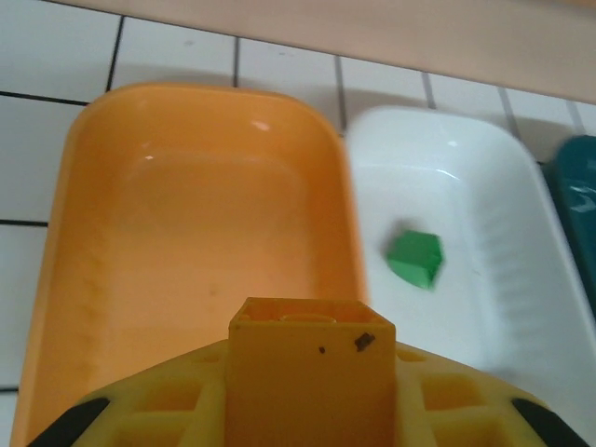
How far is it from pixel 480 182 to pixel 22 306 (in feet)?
1.17

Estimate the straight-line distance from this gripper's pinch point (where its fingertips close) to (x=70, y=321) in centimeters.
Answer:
15.3

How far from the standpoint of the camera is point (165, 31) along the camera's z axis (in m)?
0.32

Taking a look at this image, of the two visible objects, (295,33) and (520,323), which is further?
(295,33)

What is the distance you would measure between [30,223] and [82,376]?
0.11 metres

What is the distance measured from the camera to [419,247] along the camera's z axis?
0.911 feet

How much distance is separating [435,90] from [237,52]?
0.679 ft

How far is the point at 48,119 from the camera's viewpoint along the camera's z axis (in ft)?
0.88

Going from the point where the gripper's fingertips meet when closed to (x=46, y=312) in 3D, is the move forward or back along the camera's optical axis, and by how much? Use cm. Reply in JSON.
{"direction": "forward", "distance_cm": 7.2}

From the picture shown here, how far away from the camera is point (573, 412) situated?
0.793 ft

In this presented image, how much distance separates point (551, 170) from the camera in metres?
0.30

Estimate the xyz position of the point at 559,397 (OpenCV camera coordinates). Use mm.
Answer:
(184, 120, 255)

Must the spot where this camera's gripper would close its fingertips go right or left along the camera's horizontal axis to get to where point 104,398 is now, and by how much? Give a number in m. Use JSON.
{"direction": "left", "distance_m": 0.031}

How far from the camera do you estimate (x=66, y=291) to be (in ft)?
0.61

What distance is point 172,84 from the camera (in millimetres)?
228

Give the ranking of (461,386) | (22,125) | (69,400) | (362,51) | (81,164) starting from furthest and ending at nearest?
1. (362,51)
2. (22,125)
3. (81,164)
4. (69,400)
5. (461,386)

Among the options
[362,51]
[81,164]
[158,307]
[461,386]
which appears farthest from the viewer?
[362,51]

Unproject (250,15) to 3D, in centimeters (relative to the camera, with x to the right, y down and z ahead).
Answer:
(-4.0, -18.8, 32.7)

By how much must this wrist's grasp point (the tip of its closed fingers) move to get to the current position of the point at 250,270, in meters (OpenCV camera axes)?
(-0.033, -0.003, 0.166)

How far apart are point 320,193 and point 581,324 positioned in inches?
7.93

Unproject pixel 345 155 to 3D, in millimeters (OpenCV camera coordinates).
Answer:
(32, -45, 239)

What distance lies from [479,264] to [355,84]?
203mm

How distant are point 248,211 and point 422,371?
223 millimetres

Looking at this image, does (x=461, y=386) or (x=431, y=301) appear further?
(x=431, y=301)

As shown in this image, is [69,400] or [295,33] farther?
[295,33]

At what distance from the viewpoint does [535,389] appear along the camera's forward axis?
27.2cm

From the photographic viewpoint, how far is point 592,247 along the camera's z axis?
353 mm
